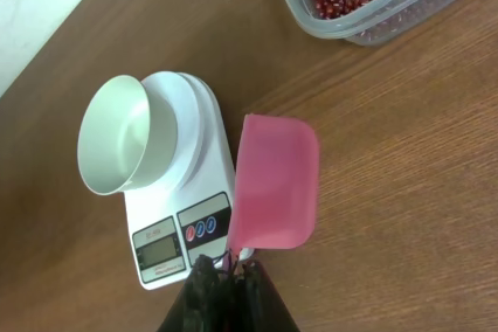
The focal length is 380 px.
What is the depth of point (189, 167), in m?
0.366
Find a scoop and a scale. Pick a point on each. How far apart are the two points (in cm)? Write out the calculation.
Scoop: at (271, 225), depth ~ 10.3 cm
Scale: at (178, 209), depth ~ 38.2 cm
Gap across the image ~ 8.3 cm
Depth gap = 38.2 - 10.3 = 27.9 cm
Distance = sqrt(gap across the image**2 + depth gap**2) = sqrt(8.3**2 + 27.9**2) = 29.1 cm
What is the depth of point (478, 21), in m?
0.265
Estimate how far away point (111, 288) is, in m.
0.461
